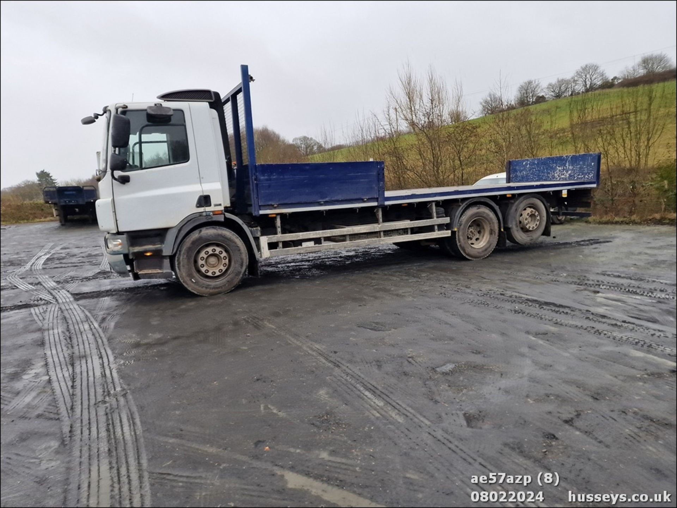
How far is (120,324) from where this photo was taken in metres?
5.69

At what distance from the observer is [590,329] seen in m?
4.53

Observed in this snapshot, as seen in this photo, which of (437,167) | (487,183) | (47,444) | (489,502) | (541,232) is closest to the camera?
(489,502)

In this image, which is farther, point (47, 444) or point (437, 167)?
point (437, 167)

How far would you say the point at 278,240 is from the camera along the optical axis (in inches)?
285

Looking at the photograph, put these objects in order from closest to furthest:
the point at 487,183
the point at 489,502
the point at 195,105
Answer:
the point at 489,502
the point at 195,105
the point at 487,183

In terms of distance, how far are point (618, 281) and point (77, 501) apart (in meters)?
6.96

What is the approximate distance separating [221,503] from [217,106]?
6.27 metres

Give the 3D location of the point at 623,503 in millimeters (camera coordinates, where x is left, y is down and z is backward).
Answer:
(-1428, 1254, -2189)

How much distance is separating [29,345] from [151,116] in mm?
3491

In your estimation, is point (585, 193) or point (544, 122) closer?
point (585, 193)

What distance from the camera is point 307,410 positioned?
320cm

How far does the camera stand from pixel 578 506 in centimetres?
220

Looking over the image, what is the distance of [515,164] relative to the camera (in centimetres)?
1170

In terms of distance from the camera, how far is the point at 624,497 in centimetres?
221

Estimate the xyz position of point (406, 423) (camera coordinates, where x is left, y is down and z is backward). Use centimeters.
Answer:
(-46, 115, -296)

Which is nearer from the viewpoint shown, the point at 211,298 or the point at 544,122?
the point at 211,298

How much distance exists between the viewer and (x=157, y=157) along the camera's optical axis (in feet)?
21.0

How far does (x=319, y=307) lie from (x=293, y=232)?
2.10 metres

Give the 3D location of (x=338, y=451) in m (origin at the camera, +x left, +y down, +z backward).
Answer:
(0.00, 1.22, -2.70)

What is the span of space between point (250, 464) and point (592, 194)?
33.3 ft

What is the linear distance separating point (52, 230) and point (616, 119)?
2241cm

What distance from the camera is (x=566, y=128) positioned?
15.1m
